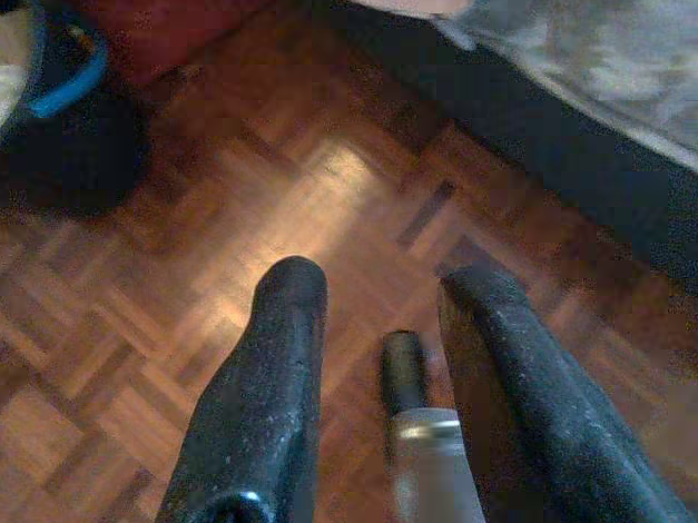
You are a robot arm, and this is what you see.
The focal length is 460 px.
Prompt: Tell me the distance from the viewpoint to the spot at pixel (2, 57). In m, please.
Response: Somewhere near 0.500 m.

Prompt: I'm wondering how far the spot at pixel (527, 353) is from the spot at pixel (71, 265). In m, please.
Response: They're about 0.778 m apart.

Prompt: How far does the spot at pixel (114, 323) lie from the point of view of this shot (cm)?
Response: Roughly 68.1 cm.

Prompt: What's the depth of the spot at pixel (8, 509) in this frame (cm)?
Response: Roughly 64.0 cm from the viewpoint.

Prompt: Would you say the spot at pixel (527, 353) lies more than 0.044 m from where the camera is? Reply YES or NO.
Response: YES

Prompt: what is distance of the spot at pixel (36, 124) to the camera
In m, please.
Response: Roughly 0.436 m.

